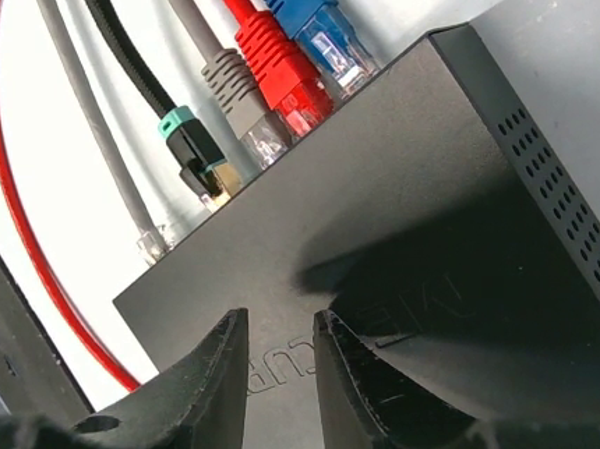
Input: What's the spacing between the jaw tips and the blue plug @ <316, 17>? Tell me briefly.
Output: 3.1 inches away.
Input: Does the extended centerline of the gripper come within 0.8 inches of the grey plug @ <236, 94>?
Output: No
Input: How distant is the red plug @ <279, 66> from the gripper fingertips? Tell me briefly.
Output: About 2.6 inches straight-line.
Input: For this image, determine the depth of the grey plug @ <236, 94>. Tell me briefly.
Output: 5.9 inches from the camera.
